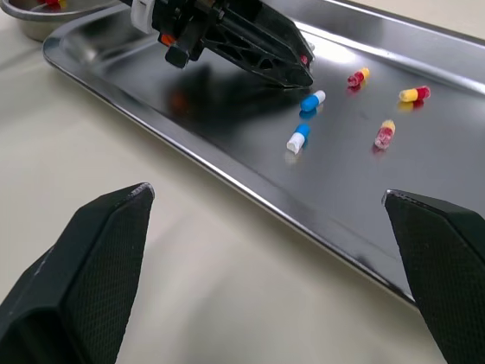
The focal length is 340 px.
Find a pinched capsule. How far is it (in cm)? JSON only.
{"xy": [415, 94], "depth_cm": 21.1}
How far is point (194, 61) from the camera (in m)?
0.24
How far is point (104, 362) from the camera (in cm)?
6.7
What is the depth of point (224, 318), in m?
0.12
